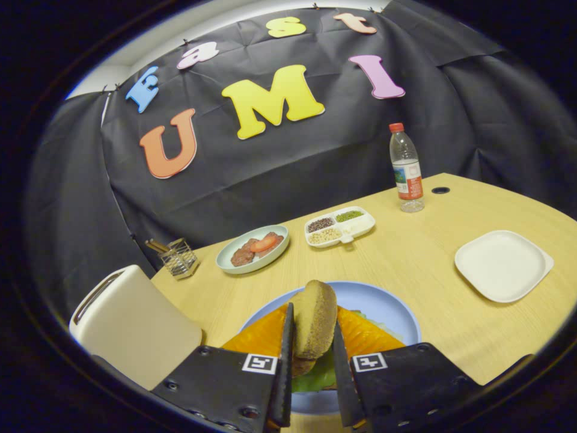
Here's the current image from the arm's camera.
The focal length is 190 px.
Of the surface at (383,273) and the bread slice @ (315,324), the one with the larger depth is the surface at (383,273).
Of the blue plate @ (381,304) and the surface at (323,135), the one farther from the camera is the surface at (323,135).
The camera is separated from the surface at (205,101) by 62.9 cm.
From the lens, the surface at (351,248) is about 35.2 cm away.
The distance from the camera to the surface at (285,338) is 8.5 cm.
